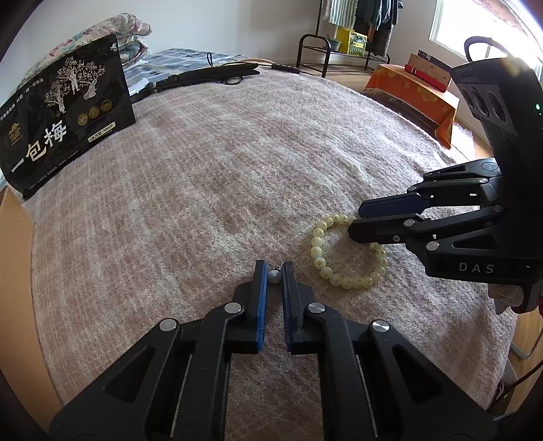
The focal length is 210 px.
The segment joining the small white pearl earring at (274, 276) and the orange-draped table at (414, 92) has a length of 1631 millimeters.
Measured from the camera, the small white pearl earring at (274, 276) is 119 millimeters away.
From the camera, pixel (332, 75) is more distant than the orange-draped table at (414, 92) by 549 millimeters.
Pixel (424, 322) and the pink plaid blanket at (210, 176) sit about 205 millimeters from each other.
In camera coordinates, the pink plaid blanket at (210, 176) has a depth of 171 millimeters.
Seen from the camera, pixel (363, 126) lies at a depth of 254 millimeters.
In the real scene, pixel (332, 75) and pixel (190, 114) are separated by 1896 millimeters, point to point.
